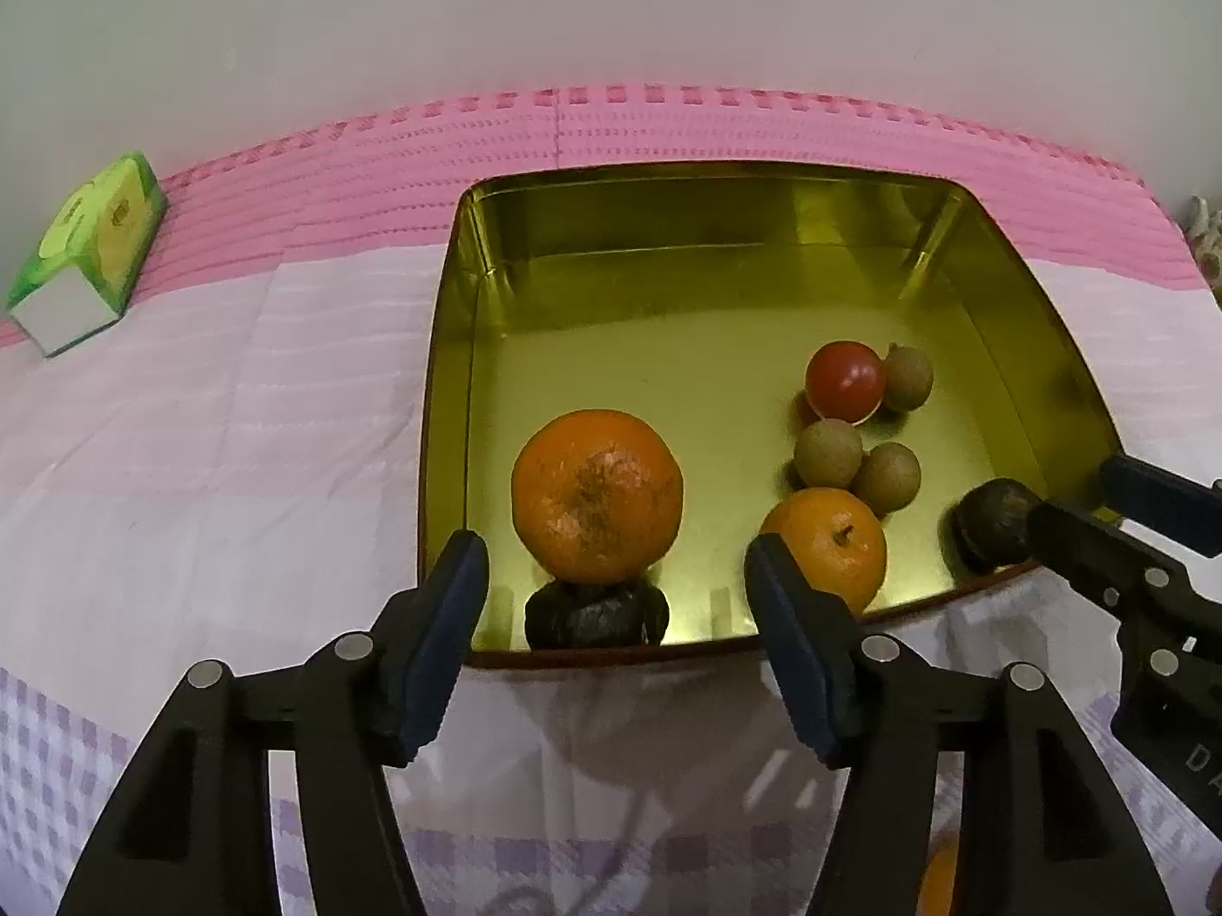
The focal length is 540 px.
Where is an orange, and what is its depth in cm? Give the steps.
Position in the image: (594, 481)
Opposite edges: (597, 409), (597, 582)
Span in the image = 582 - 409 = 173 px
Actual span ≈ 3.9 cm
Distance from the camera = focal length * actual span / span in the image = 540 * 3.9 / 173 = 12.2 cm
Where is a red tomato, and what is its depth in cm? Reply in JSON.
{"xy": [846, 380], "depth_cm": 17.5}
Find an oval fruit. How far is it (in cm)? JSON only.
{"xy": [827, 446], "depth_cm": 16.2}
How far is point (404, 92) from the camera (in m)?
0.32
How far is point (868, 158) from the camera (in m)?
0.29
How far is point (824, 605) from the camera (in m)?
0.08
